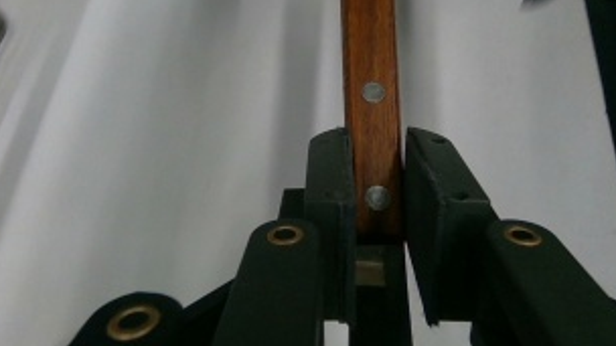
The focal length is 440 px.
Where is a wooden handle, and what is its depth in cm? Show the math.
Pixel: (371, 116)
Opposite edges: (346, 81), (396, 79)
Size in the image = sqrt((396 - 346)^2 + (81 - 79)^2) = 50 px
True size: about 1.1 cm
Distance from the camera = focal length * true size / size in the image = 440 * 1.1 / 50 = 9.7 cm
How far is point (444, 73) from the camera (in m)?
0.193
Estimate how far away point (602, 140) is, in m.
0.184
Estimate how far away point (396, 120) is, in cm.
9.8
